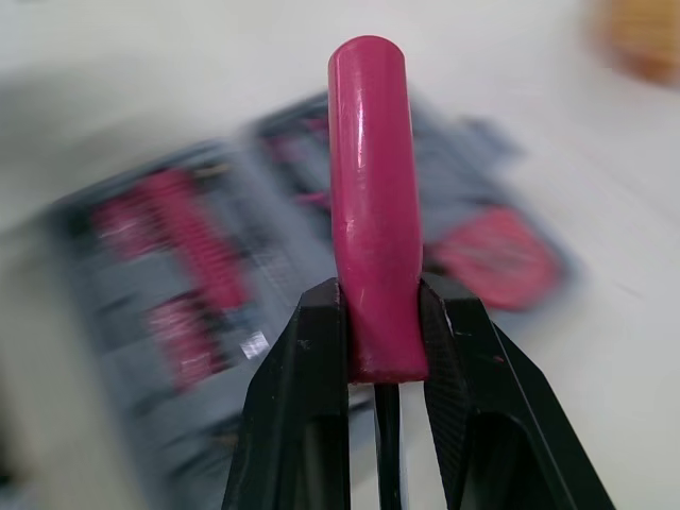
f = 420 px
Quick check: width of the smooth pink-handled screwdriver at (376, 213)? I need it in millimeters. About 20 millimeters
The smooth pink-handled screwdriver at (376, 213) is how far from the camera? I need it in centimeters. About 9.2 centimeters
